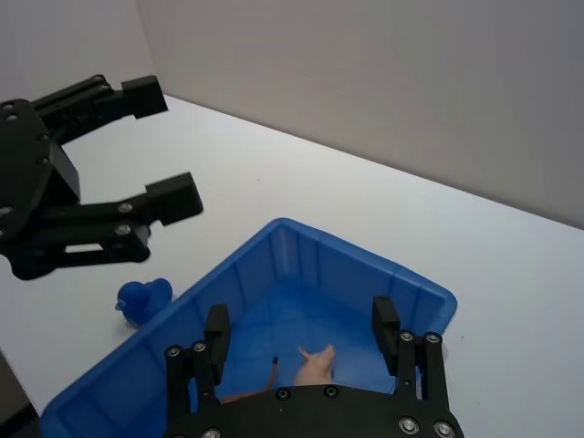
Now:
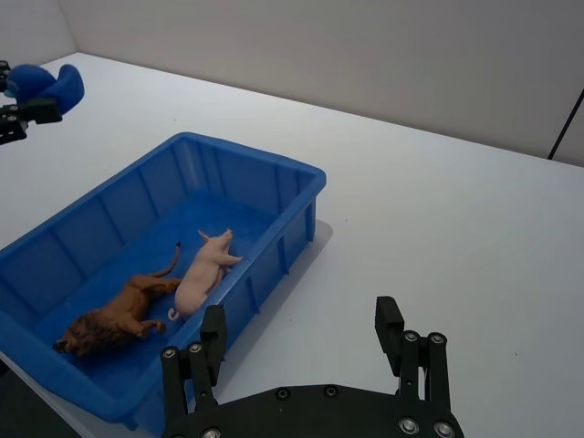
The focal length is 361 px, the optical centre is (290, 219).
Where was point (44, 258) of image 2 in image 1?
[133, 371]
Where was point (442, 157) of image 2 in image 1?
[572, 259]
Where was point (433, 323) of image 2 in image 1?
out of view
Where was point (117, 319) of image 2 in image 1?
out of view
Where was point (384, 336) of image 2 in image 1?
on the gripper
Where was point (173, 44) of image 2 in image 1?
[259, 95]
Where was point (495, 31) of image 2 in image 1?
out of view
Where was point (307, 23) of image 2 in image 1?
[414, 90]
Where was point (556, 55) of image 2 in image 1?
out of view
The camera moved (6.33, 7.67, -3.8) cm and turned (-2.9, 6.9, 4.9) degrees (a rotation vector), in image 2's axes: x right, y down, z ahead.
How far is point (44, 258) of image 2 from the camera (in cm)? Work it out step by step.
In image 1: (133, 371)
Lens distortion: small
Corrected for the turn = (133, 371) rotated by (2.9, -6.9, -4.9) degrees = (96, 373)
Disparity in y = 373 - 258 = 115 px
Pixels from centre = 373 - 219 = 154 px
Depth = (focal length × move down - pixels from centre × move ahead) / disparity = (361 × 7.67 - 154 × (-3.8)) / 115 = (2768.87 - (-585.2)) / 115 = 3354.07 / 115 = 29.2 cm
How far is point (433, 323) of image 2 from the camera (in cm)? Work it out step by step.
In image 1: out of view, so can't triangulate
Depth ≈ 28.7 cm
